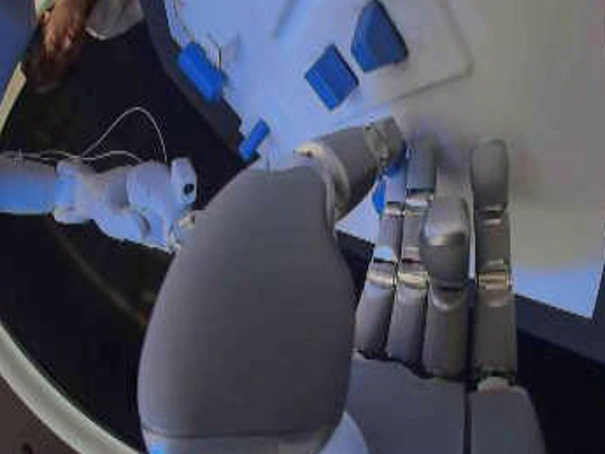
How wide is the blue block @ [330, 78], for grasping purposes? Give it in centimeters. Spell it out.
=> two centimetres
